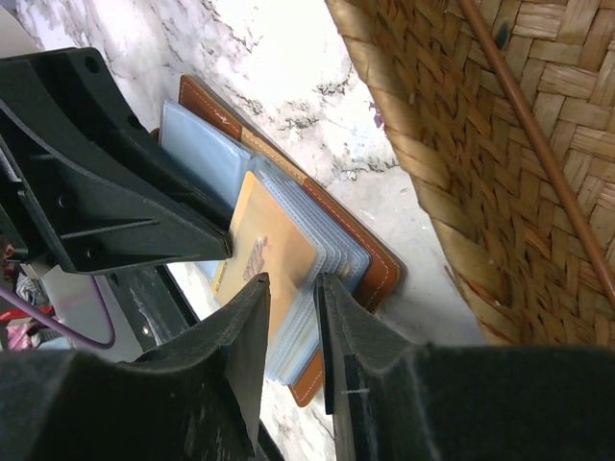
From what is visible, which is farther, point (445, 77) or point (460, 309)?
point (460, 309)

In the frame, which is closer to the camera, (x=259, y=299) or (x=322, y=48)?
(x=259, y=299)

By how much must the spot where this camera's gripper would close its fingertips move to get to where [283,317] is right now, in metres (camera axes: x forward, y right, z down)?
(0.022, -0.006, 0.019)

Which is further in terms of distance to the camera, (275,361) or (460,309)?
(275,361)

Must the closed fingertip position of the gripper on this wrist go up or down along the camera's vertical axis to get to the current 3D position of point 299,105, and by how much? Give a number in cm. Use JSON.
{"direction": "up", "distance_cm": 7.3}

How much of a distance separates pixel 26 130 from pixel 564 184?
7.52 inches

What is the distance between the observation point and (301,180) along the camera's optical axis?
16.3cm

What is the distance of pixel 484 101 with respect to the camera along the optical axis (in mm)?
96

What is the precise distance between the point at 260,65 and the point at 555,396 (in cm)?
16.8

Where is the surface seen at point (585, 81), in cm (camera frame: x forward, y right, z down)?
(8.7, 6.4, -3.6)

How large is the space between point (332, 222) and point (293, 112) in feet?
0.164

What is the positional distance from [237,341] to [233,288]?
0.118m

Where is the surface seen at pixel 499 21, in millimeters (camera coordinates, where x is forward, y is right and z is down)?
(96, 49, -55)

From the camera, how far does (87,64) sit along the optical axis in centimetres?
18.7

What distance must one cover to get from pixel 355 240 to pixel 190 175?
10.3 cm

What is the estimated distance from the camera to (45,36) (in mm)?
392

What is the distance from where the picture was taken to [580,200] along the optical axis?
0.303 feet

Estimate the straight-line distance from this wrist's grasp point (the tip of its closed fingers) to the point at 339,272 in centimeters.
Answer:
1.8

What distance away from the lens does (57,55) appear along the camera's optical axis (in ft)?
0.570

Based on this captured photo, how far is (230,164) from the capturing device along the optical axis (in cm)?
18.0

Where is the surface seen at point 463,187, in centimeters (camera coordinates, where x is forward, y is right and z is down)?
(6.4, 2.6, -0.8)

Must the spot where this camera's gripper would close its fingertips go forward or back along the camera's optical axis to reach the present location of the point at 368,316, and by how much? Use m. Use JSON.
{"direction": "back", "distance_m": 0.050}

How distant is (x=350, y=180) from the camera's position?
14.6cm

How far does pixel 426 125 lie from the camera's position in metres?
0.060

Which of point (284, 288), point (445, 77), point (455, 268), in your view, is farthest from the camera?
point (284, 288)

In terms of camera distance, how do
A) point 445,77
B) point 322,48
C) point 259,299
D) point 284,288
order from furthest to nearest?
point 284,288 > point 322,48 > point 259,299 > point 445,77
